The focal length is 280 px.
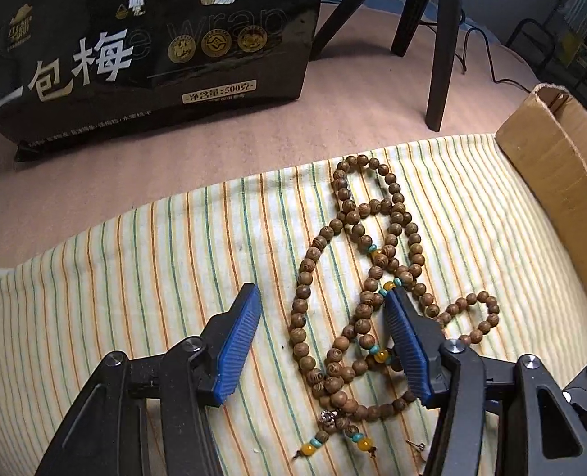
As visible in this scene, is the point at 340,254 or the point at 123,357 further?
the point at 340,254

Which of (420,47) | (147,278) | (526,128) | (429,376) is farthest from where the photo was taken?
(420,47)

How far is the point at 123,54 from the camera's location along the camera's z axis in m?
0.105

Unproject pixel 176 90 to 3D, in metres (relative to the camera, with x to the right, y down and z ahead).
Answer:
(-0.070, -0.083, 0.134)

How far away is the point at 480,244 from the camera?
0.462 ft

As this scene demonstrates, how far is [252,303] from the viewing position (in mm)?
109

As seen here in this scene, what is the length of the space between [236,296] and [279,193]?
56mm

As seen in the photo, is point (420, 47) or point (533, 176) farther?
point (420, 47)

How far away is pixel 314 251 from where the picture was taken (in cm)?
12.7

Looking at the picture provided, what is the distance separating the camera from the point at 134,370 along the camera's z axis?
0.072 metres

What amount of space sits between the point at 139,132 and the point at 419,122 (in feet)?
0.664

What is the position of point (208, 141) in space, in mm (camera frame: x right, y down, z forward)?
(-52, -57, 155)

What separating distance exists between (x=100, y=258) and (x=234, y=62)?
0.126m

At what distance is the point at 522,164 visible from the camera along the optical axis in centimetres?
16.4

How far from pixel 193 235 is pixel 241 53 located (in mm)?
102

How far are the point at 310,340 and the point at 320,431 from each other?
4.2cm

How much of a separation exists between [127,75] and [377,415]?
21.0cm

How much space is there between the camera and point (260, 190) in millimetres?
139

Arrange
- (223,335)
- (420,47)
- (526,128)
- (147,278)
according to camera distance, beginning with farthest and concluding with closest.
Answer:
1. (420,47)
2. (526,128)
3. (147,278)
4. (223,335)

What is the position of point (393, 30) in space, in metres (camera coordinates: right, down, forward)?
(0.119, -0.260, 0.260)

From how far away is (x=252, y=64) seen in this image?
13.7 cm

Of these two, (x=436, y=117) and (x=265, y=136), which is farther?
(x=436, y=117)

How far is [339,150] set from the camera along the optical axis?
0.529ft
